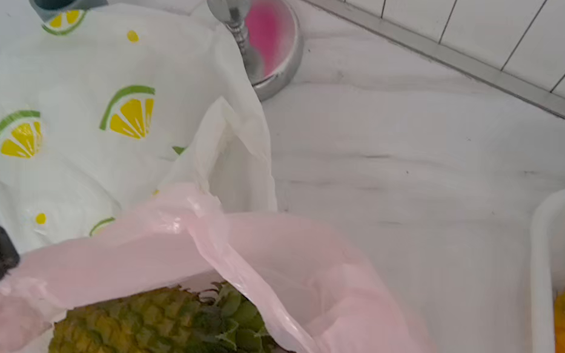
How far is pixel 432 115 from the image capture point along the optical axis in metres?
0.479

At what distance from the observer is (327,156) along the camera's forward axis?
0.463 metres

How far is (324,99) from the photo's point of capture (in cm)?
49.5

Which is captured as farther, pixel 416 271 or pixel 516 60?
pixel 516 60

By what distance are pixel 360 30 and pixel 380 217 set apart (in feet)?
0.767

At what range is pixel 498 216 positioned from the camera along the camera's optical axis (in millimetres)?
424

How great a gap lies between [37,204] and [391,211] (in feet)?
1.292

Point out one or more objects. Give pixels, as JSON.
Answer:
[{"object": "white lemon-print bag", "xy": [87, 125]}]

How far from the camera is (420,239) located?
16.44 inches

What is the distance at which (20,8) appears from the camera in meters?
0.587

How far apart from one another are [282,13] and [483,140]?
0.275 metres

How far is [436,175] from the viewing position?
44.7 cm

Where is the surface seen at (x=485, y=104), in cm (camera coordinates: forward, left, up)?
(48.0, -23.2, 7.4)

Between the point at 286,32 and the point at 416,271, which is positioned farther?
the point at 286,32

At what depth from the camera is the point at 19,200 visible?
0.459 meters

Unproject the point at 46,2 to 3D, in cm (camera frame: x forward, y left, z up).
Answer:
(50.3, 28.1, 19.0)

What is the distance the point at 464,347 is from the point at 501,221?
0.424 ft

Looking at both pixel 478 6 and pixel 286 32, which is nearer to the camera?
pixel 478 6
